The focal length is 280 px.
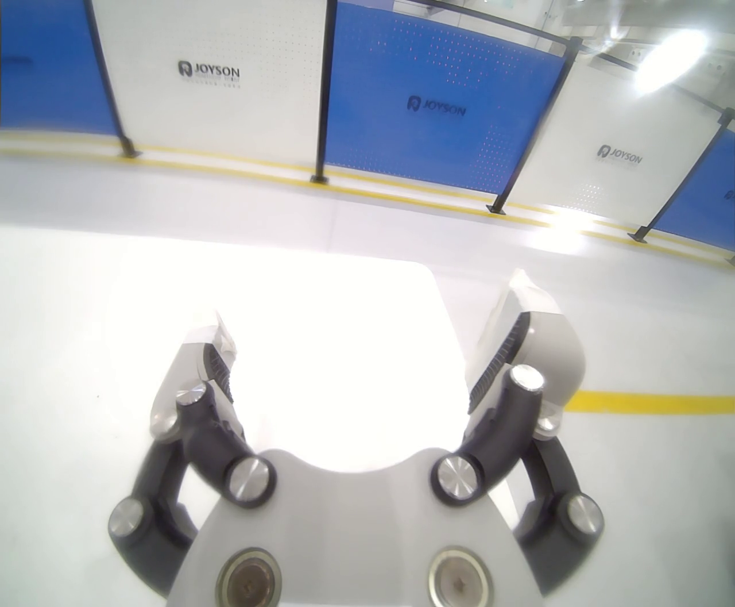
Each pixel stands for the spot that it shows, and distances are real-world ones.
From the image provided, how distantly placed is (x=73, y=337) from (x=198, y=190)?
68.15 inches

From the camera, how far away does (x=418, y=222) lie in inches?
72.44

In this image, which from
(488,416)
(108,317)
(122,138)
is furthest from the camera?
(122,138)

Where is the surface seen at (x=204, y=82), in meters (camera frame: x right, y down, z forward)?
(-0.977, -1.295, 1.645)

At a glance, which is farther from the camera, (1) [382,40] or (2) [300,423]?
(1) [382,40]

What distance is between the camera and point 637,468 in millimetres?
960

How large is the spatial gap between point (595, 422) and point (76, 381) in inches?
61.48

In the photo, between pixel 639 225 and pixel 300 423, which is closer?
pixel 300 423

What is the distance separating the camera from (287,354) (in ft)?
1.034

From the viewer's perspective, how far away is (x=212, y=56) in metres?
1.551

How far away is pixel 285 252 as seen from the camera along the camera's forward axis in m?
0.446

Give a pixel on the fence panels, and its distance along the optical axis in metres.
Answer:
(437, 110), 1.735 metres

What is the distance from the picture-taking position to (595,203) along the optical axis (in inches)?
82.84

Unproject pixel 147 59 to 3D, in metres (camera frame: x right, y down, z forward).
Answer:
(-1.299, -1.400, 1.542)

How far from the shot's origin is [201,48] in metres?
1.522

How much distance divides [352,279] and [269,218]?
4.457 feet

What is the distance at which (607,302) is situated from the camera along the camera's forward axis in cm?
159.9

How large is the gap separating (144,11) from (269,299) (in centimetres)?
217.9
